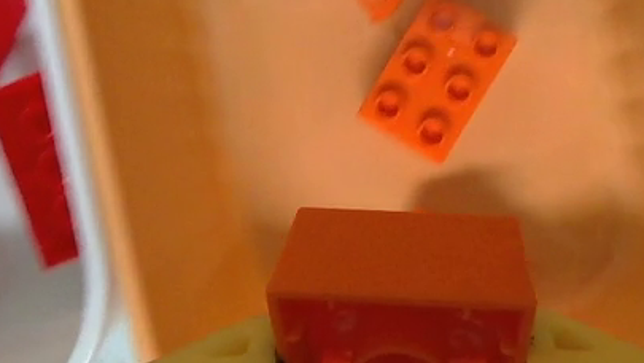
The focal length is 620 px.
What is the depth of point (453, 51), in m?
0.20
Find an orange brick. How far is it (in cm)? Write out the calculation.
Position in the image: (439, 75)
Endpoints: (399, 139), (477, 13)
Apparent size = √((477 − 399)² + (139 − 13)²) = 148 px
True size ≈ 4.7 cm
Distance = focal length × true size ÷ apparent size = 620 × 4.7 ÷ 148 = 19.7 cm
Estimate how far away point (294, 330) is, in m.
0.08
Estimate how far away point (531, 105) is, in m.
0.21
